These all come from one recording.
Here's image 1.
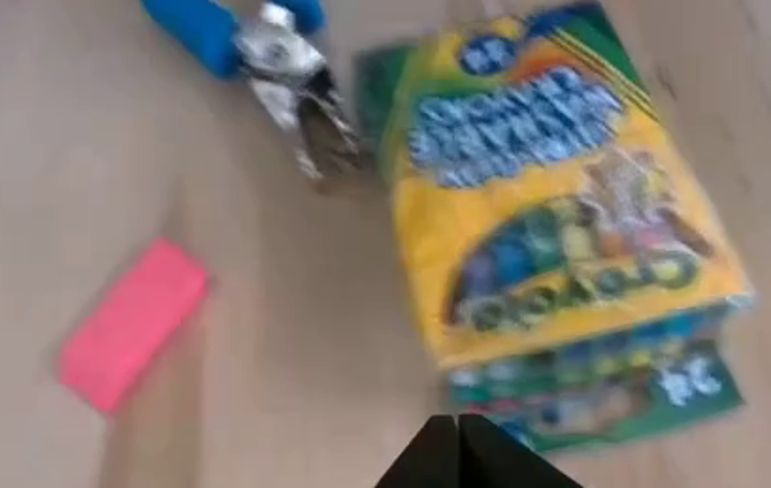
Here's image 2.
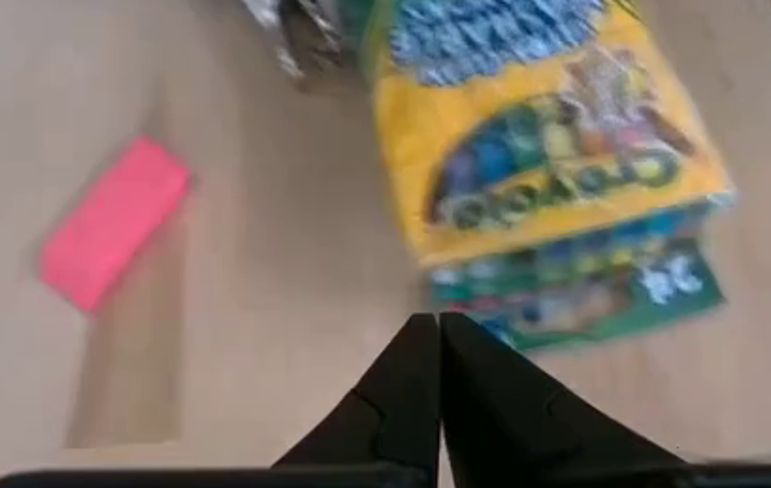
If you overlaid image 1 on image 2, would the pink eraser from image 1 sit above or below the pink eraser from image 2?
below
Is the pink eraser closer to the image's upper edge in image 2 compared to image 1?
yes
